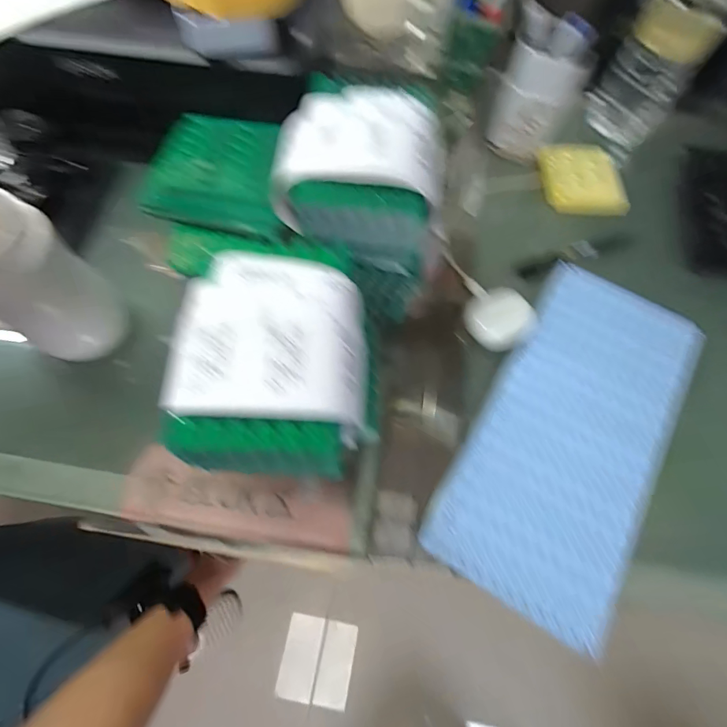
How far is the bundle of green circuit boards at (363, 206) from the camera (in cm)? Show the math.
Endpoints: (381, 86), (383, 322)
Real size ≈ 19.1 cm
Apparent size = √((383 − 381)² + (322 − 86)²) = 236 px
Focal length ≈ 400 px
Distance = focal length × real size ÷ apparent size = 400 × 19.1 ÷ 236 = 32.4 cm
